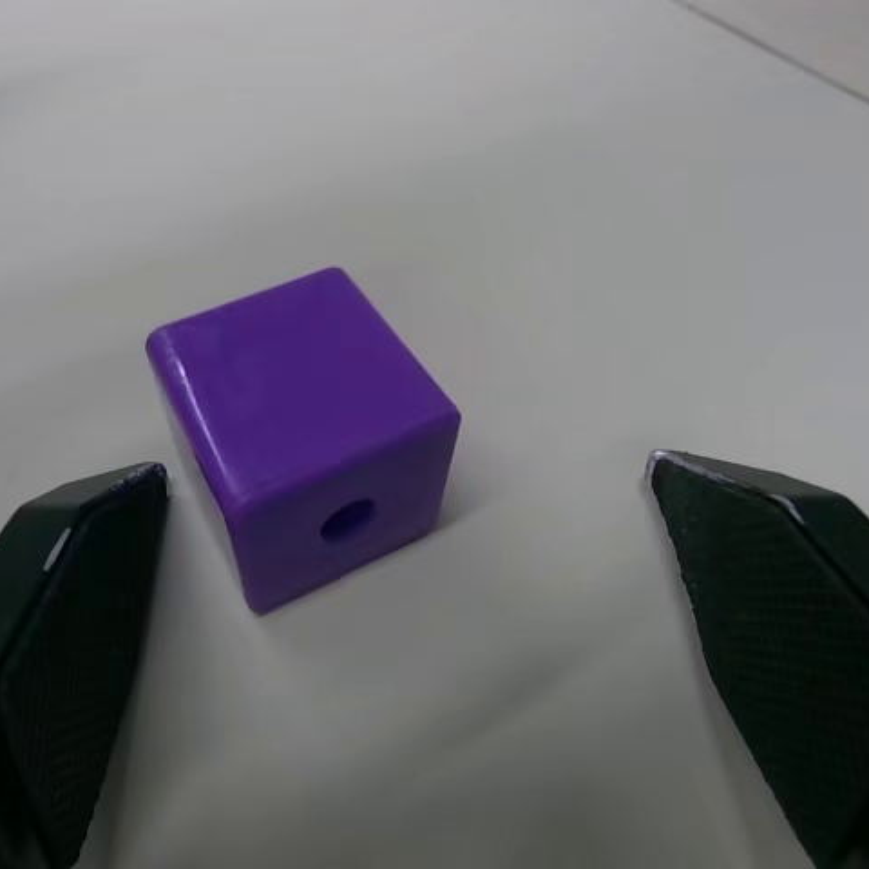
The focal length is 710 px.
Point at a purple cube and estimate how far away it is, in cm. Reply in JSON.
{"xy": [303, 435], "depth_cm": 8.3}
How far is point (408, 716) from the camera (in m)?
0.087
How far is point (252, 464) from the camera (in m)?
0.080
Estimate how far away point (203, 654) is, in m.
0.092
